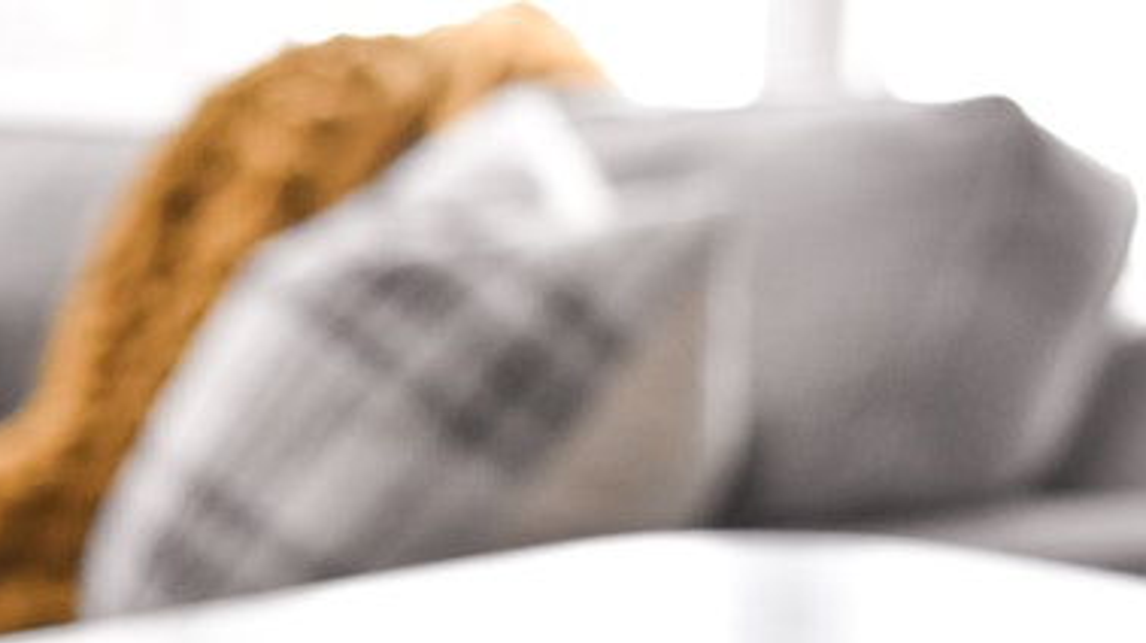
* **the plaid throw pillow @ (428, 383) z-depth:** 3.18 m
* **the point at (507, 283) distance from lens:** 3.15 m
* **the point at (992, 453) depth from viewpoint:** 3.37 m
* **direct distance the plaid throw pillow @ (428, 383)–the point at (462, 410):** 0.03 m
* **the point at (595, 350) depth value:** 3.14 m
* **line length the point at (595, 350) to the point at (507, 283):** 0.08 m
